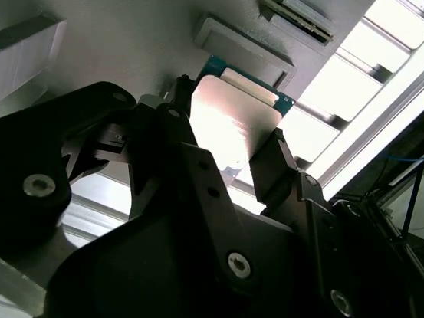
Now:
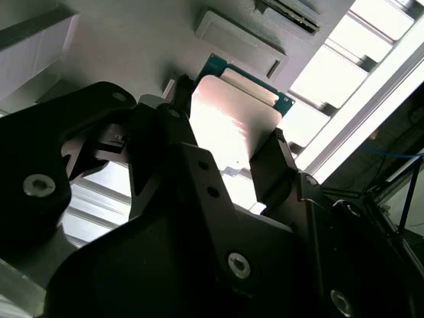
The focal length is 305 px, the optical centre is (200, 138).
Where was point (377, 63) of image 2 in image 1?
[392, 74]
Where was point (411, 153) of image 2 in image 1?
[414, 157]
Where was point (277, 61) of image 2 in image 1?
[284, 73]
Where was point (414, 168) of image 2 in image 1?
[417, 172]
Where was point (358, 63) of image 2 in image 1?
[370, 73]
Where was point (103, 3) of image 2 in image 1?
[92, 9]
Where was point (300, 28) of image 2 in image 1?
[311, 37]
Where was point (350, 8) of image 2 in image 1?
[365, 14]
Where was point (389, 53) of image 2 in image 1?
[405, 62]
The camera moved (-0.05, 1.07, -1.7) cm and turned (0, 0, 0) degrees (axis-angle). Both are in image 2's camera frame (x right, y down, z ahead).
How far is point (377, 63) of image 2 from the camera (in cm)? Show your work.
Same point in image 1: (392, 74)
Lens distortion: small
With the camera's turn undone = (392, 74) rotated by (0, 0, 0) degrees = (392, 74)
Parallax in x = 392 - 377 = 15 px
Pixels from centre = 392 - 200 = 192 px
Depth = (focal length * move right - pixels from centre * move ahead) / parallax = (305 * (-0.05) - 192 * (-1.7)) / 15 = (-15.25 - (-326.4)) / 15 = 311.15 / 15 = 20.7 cm
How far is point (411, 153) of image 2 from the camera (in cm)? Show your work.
Same point in image 1: (414, 157)
Lens distortion: small
With the camera's turn undone = (414, 157) rotated by (0, 0, 0) degrees = (414, 157)
Parallax in y = 157 - 153 = 4 px, too small to triangulate
Estimated depth ≈ 116.9 cm
